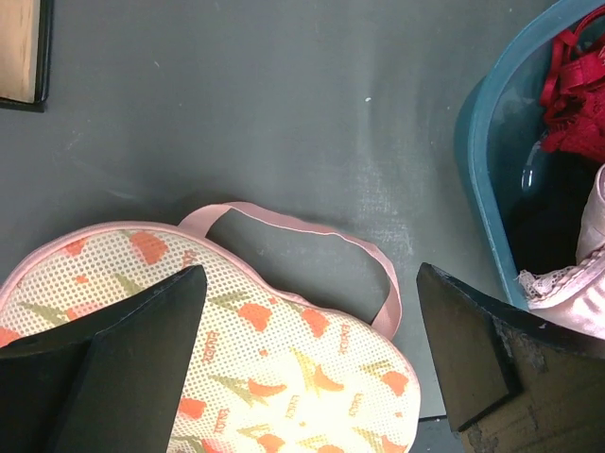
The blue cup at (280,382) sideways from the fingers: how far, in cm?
This image doesn't seem to have a blue cup in it.

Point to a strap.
(314,228)

